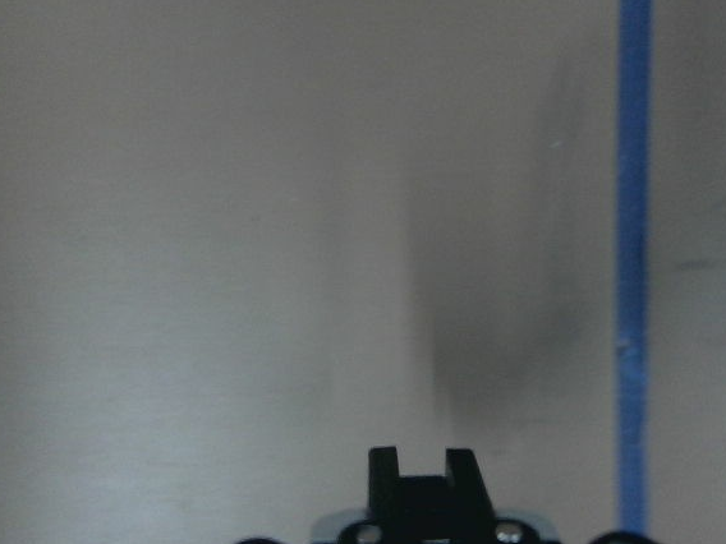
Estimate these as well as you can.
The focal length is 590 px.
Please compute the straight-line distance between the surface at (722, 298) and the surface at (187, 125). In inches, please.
7.0

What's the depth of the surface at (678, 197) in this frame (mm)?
184

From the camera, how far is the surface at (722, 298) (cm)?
18.7

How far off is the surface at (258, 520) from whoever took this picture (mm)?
198

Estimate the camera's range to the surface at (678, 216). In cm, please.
18.4

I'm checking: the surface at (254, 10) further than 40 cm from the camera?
Nope

